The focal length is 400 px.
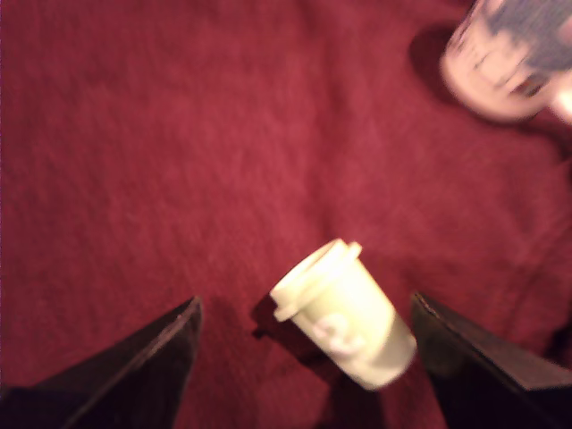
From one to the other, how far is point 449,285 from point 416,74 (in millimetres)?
131

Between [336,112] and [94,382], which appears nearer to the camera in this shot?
[94,382]

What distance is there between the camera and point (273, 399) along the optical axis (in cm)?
13.1

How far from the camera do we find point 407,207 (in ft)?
0.60

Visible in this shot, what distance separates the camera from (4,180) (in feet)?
0.48

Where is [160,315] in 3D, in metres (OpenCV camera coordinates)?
(-0.043, 0.032, 0.135)

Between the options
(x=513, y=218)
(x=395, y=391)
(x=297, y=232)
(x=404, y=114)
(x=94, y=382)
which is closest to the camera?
(x=94, y=382)

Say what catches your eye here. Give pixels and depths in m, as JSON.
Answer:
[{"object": "pale cream capsule", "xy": [344, 314], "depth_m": 0.119}]

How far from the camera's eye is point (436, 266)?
17.0 centimetres

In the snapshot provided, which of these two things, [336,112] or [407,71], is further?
[407,71]

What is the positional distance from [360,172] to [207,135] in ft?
0.23

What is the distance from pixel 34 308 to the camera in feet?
0.42

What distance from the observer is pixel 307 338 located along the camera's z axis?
143mm

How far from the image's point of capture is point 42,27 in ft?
0.60

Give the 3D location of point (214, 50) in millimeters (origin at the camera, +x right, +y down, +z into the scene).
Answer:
(-37, -84, 203)

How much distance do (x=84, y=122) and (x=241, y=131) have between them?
0.06 metres

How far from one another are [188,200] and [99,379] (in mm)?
88

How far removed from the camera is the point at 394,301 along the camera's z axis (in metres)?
0.16
